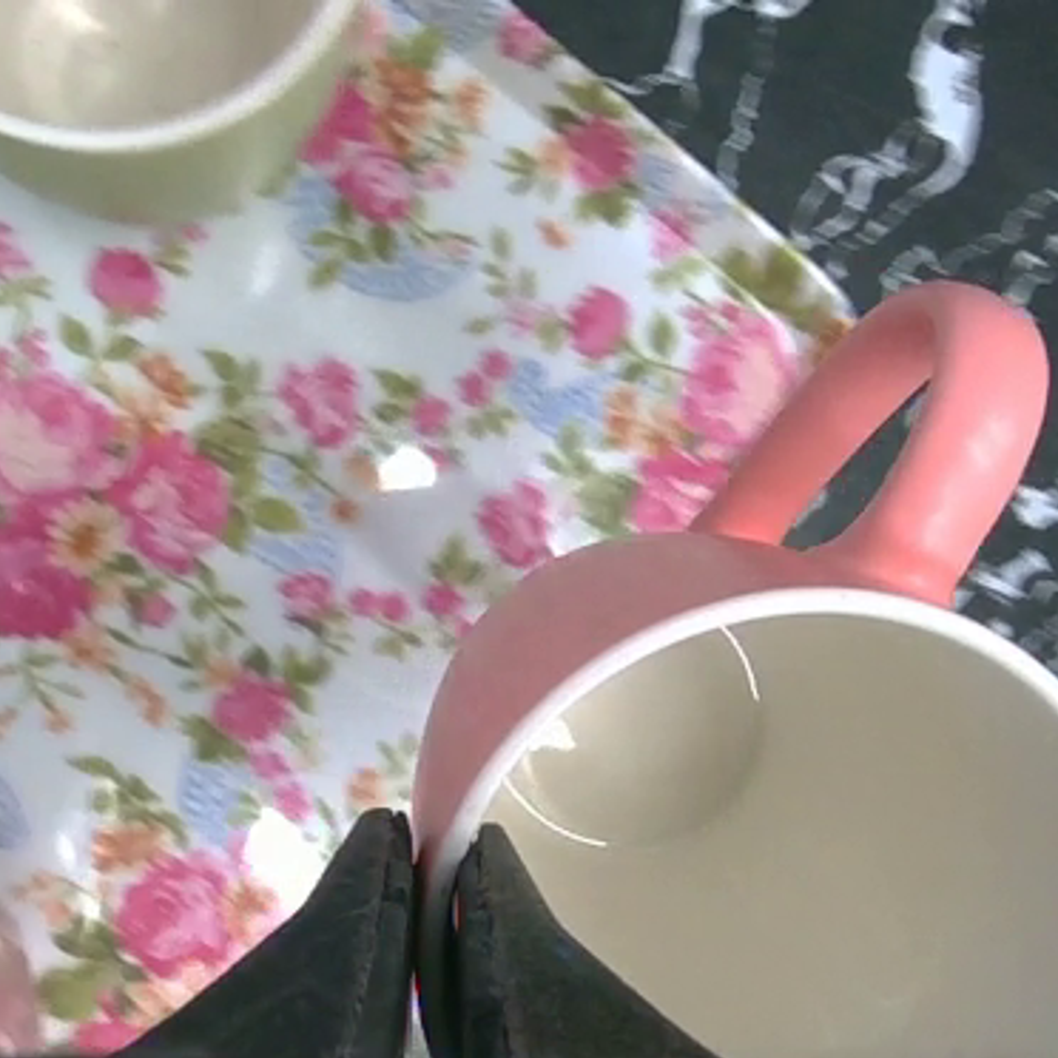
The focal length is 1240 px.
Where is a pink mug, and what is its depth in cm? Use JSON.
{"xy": [800, 783], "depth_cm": 19.4}
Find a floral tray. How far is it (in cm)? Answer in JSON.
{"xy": [163, 470], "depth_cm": 27.7}
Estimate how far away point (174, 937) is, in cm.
29.9
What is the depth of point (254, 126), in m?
0.201
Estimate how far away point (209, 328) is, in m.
0.273
